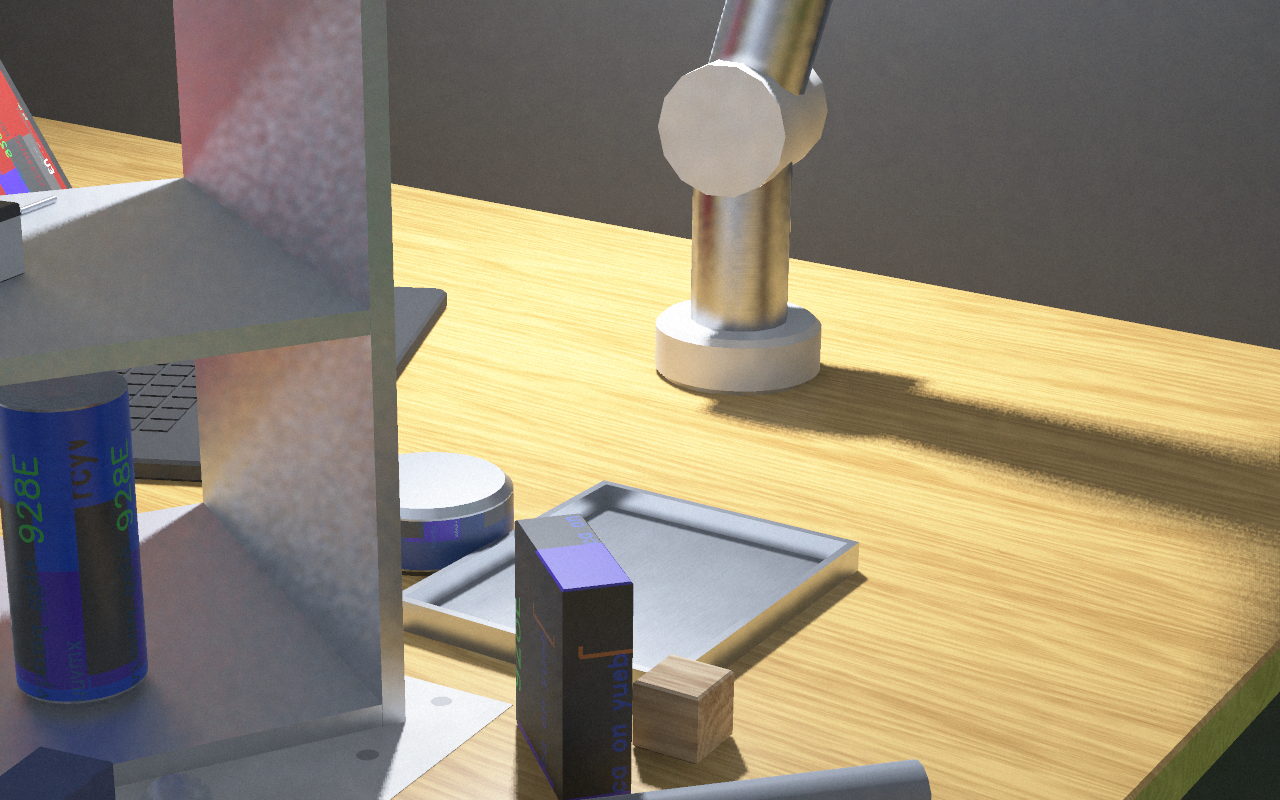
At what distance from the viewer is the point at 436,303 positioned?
1.403 metres

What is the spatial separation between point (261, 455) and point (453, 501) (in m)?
0.098

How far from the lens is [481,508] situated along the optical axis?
1005 millimetres

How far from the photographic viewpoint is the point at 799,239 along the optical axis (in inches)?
61.36

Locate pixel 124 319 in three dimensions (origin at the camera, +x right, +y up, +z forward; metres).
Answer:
(-0.194, 0.030, 0.789)

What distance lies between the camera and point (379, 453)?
824 millimetres

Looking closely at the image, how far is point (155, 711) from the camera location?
33.52 inches

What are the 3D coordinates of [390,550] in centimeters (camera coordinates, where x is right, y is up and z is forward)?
(-10.0, -6.0, 83.9)

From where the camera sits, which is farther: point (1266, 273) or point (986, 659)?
point (1266, 273)

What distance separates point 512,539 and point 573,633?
0.793 feet

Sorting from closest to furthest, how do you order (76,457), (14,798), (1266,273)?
(14,798)
(76,457)
(1266,273)

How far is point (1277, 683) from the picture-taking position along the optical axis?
0.958 metres

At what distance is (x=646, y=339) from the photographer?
1.371 meters

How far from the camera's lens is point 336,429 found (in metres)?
0.861

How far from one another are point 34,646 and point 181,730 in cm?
6.9

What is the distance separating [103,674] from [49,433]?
0.106 m
